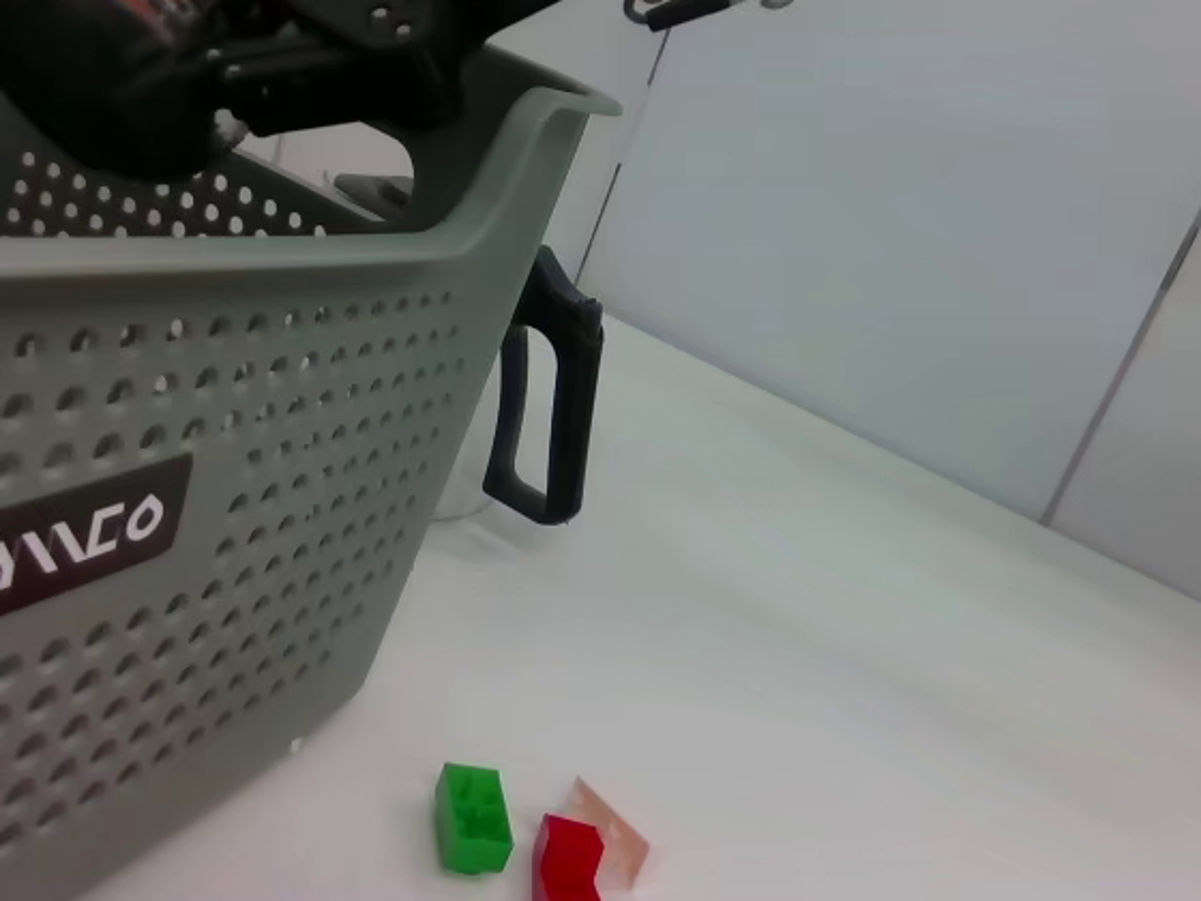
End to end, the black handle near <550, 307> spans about 10 cm.
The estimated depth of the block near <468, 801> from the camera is 36 cm.
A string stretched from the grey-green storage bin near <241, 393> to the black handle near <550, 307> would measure 25 cm.
